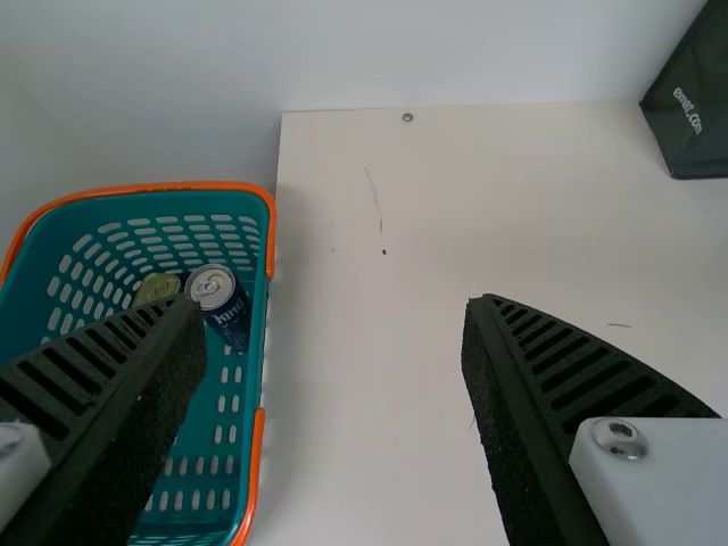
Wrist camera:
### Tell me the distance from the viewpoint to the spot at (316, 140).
57 centimetres.

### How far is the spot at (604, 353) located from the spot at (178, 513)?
55 centimetres.

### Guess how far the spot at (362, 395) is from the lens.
43 centimetres.

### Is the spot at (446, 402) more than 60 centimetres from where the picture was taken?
No.

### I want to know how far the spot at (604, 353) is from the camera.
9 centimetres.

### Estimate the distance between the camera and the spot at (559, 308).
46 centimetres.

